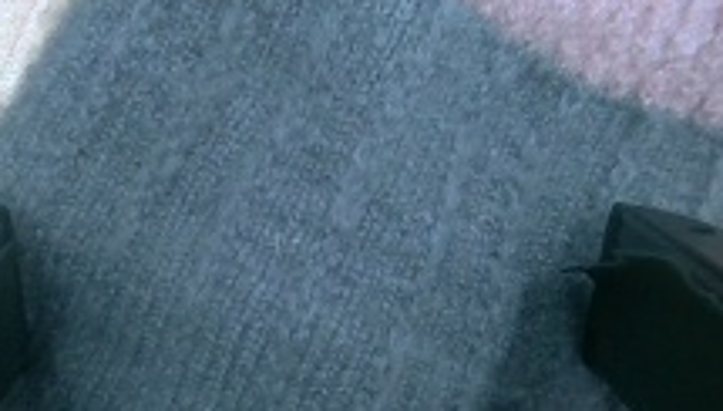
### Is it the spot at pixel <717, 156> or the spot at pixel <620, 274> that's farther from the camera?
spot at pixel <717, 156>

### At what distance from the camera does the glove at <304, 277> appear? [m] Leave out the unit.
0.097

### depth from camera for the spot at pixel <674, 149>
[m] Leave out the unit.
0.113

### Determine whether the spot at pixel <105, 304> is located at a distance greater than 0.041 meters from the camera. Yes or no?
Yes.

